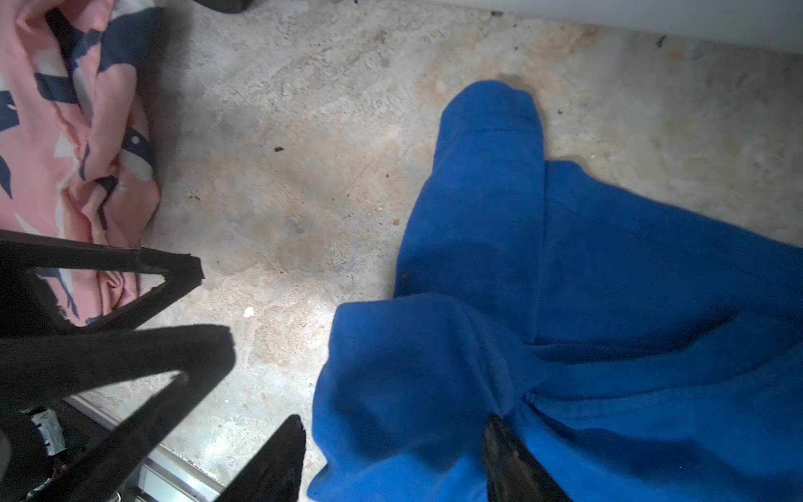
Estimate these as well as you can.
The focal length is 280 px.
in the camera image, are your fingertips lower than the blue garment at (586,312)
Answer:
yes
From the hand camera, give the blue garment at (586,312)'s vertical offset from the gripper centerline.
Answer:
up 0.4 in
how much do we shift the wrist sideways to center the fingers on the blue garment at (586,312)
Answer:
right 3.8 in
